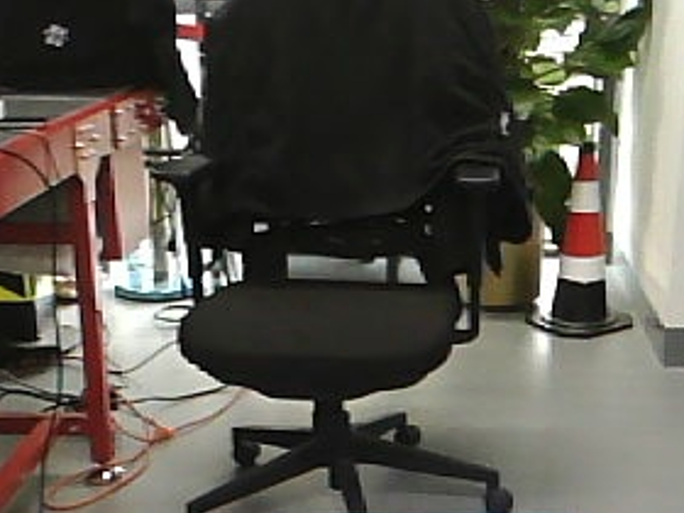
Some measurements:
Q: How far into the scene is the point at 567,267, counting from the camera in m?
A: roughly 3.33 meters
Q: Checking: how far is the point at 35,157 from my camera right now in m?
A: roughly 2.15 meters
Q: Estimate the camera's range to the point at 196,487. [m]
A: roughly 2.46 meters
Q: If I drew a straight line from the point at 553,472 to the point at 196,487, how long would it be in m?
A: roughly 0.74 meters
